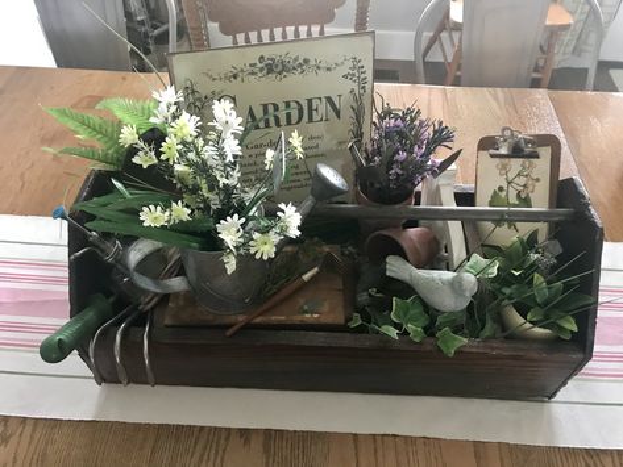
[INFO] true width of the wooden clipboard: 0.12 m
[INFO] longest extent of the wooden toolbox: 0.68 m
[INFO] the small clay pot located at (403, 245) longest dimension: 0.10 m
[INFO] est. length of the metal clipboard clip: 0.06 m
